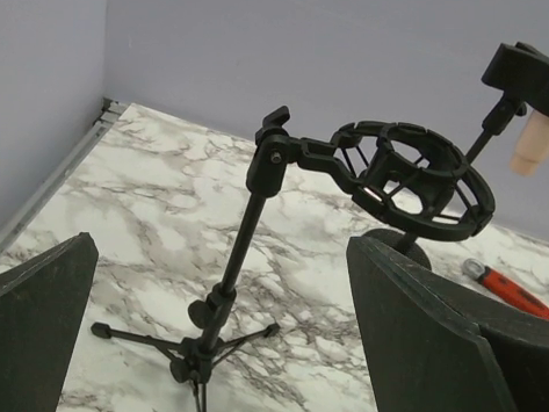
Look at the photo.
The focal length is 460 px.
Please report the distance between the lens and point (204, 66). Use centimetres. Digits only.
70.6
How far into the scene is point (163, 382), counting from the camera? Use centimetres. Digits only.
44.0
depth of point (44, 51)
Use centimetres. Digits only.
52.8
